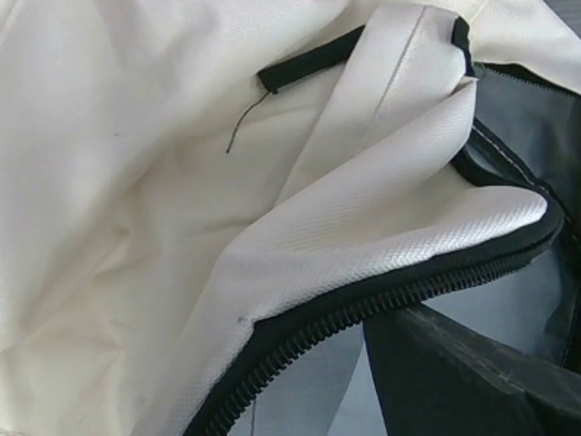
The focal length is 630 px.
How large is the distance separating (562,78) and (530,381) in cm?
23.6

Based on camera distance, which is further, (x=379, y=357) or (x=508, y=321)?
(x=508, y=321)

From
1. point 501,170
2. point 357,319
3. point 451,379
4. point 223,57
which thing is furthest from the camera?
point 501,170

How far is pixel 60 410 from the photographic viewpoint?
0.277m

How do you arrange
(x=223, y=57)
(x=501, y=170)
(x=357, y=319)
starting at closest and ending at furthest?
(x=357, y=319), (x=223, y=57), (x=501, y=170)

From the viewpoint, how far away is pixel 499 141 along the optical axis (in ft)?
1.151

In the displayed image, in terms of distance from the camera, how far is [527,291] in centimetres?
38.0

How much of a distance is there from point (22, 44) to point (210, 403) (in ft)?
0.607

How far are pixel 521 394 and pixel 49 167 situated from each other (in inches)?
8.23

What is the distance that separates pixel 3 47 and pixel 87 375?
150 millimetres

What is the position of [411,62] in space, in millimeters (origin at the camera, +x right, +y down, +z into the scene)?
(48, -63, 268)

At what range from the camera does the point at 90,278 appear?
11.24 inches

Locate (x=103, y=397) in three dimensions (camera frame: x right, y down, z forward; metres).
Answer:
(-0.088, 0.084, 0.286)

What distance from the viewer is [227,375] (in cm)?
12.1

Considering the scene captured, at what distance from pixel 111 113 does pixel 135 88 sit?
1.4 centimetres

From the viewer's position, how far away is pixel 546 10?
0.312 m

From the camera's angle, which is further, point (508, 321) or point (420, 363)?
point (508, 321)

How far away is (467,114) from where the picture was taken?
256 millimetres

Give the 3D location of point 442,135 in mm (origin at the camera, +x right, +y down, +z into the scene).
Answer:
(55, -31, 246)

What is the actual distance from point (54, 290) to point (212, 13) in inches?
5.30

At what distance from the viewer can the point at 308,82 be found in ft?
0.927

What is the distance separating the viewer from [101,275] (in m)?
0.288

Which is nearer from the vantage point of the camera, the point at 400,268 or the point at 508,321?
the point at 400,268
